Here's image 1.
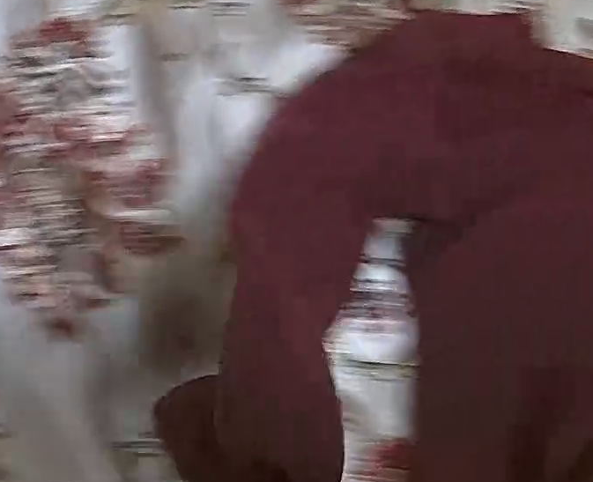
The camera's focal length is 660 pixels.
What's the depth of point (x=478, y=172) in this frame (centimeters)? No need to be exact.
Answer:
40
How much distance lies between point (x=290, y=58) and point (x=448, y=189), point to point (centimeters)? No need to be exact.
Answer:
14
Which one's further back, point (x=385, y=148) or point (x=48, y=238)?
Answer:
point (x=385, y=148)
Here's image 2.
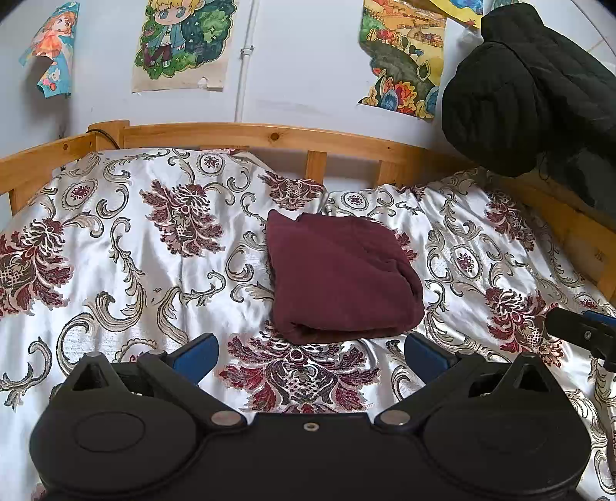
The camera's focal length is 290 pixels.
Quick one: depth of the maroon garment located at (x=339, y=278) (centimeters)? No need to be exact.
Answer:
39
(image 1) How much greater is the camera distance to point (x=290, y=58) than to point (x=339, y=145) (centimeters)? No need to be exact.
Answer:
6
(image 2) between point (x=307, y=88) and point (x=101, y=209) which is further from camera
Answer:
point (x=307, y=88)
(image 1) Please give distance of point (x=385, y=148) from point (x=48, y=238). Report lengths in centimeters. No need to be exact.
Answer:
20
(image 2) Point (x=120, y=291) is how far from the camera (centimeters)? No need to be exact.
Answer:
29
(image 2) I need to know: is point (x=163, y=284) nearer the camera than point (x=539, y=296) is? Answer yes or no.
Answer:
Yes.
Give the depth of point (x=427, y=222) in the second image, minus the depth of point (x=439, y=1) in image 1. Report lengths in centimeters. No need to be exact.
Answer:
9
